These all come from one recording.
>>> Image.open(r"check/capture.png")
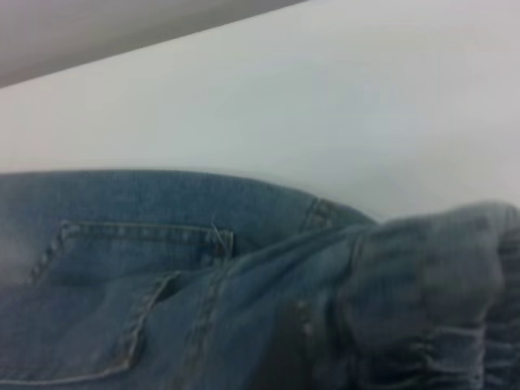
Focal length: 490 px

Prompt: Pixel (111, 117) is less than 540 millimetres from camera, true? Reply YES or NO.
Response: YES.

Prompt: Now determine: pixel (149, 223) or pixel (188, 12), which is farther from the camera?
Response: My answer is pixel (188, 12).

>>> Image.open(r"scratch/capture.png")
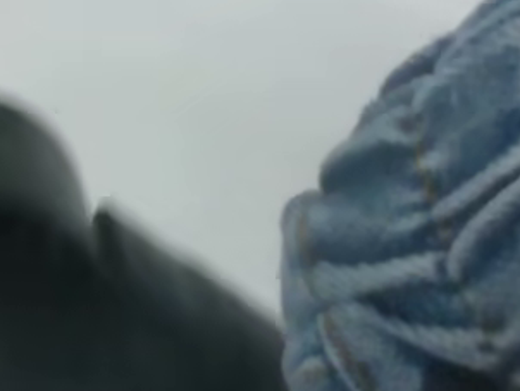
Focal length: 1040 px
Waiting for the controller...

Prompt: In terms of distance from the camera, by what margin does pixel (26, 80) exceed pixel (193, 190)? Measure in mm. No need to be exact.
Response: My estimate is 136 millimetres.

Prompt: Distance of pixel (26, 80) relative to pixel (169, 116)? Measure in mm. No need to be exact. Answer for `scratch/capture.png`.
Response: Straight line: 143 millimetres.

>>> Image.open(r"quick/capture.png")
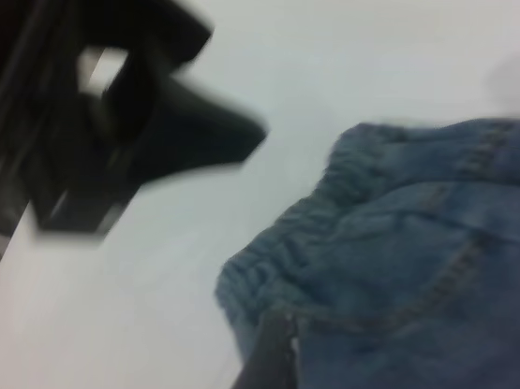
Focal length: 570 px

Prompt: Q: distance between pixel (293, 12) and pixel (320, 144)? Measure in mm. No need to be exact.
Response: Best guess: 136 millimetres.

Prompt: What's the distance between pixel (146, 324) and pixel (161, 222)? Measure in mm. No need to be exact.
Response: About 88 millimetres, straight-line.

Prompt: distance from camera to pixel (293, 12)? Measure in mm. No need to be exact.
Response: 456 millimetres.

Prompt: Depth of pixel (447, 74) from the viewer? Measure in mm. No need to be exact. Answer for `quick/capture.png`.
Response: Roughly 326 millimetres from the viewpoint.

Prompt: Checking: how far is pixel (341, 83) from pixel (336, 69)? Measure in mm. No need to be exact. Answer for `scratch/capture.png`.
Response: Around 9 millimetres.

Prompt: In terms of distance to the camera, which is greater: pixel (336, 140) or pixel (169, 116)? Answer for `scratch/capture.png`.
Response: It would be pixel (169, 116).

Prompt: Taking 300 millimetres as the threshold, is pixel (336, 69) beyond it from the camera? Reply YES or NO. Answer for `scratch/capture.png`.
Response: YES.

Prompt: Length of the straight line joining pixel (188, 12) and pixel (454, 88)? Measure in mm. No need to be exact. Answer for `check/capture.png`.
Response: The distance is about 179 millimetres.

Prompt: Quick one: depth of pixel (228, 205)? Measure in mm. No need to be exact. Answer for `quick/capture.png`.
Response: I'd say 432 millimetres.

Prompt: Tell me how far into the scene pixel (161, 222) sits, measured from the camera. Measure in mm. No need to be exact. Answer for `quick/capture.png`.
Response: I'd estimate 491 millimetres.

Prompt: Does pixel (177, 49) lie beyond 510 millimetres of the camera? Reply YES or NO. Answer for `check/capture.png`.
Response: NO.

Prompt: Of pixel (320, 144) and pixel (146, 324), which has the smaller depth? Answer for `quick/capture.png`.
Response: Should be pixel (320, 144).

